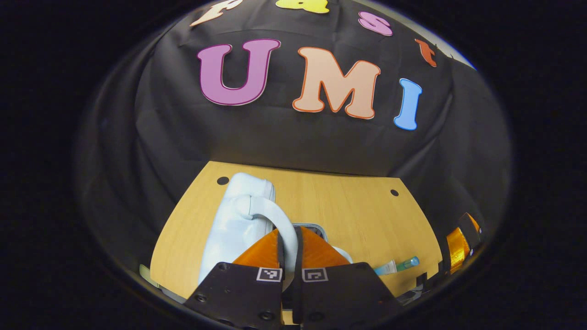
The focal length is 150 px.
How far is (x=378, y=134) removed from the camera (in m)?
0.577

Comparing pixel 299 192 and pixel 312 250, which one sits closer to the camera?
pixel 312 250

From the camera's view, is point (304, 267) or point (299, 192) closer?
point (304, 267)

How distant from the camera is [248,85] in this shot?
419 millimetres

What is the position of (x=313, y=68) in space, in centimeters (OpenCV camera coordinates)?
(7.0, -37.9, 38.7)

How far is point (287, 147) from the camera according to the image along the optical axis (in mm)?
611

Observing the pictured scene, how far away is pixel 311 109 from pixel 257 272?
54.1cm

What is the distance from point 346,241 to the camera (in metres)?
0.412

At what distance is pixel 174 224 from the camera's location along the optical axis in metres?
0.372

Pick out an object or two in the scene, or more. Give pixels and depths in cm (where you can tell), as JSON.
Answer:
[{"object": "wooden table", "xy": [348, 206], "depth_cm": 56.4}, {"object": "pale blue-white suitcase", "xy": [234, 220]}, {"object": "skin care tube", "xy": [394, 268]}]

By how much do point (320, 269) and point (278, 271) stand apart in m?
0.025

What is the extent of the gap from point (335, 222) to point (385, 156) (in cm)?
46.1

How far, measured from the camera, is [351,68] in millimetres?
381

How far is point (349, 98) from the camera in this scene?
0.466m

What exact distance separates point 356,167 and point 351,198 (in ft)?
0.630

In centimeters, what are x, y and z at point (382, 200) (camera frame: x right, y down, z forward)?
(43.3, 18.3, 60.3)

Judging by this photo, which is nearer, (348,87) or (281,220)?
(281,220)

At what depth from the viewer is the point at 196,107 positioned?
440 mm
